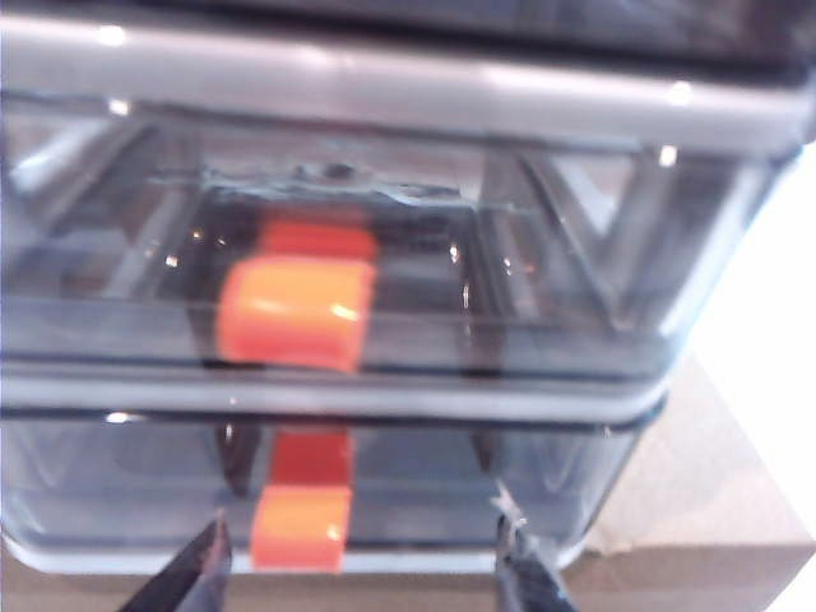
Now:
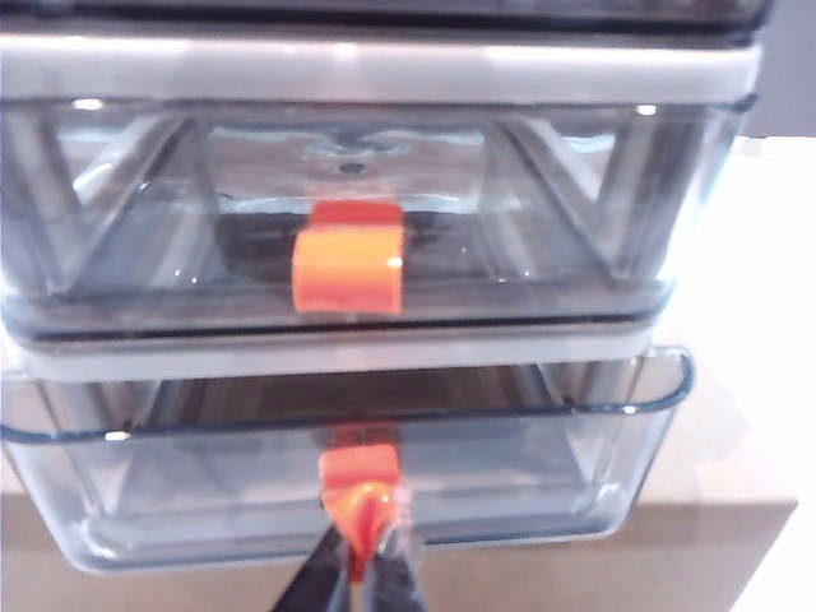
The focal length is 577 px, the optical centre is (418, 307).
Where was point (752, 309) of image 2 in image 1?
[731, 320]
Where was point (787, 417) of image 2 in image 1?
[767, 434]
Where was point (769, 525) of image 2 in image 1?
[783, 572]
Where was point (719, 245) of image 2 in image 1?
hidden
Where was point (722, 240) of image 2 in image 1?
hidden
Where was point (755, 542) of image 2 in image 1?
[766, 588]
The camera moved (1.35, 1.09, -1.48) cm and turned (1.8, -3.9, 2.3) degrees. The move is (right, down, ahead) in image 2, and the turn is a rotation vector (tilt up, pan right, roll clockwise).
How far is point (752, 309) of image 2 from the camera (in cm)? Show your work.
Same point in image 1: (731, 320)
Lens distortion: small
Corrected for the turn = (731, 320) rotated by (-1.8, 3.9, -2.3) degrees = (785, 325)
Shift in x = 785 - 752 = 33 px
Pixels from centre = 785 - 418 = 367 px
Depth = (focal length × move right - pixels from centre × move ahead) / shift = (577 × 1.35 - 367 × (-1.48)) / 33 = (778.95 - (-543.16)) / 33 = 1322.11 / 33 = 40.1 cm
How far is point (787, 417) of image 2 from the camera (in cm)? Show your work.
Same point in image 1: (767, 434)
Lens distortion: small
Corrected for the turn = (767, 434) rotated by (-1.8, 3.9, -2.3) degrees = (831, 444)
Shift in x = 831 - 787 = 44 px
Pixels from centre = 831 - 418 = 413 px
Depth = (focal length × move right - pixels from centre × move ahead) / shift = (577 × 1.35 - 413 × (-1.48)) / 44 = (778.95 - (-611.24)) / 44 = 1390.19 / 44 = 31.6 cm
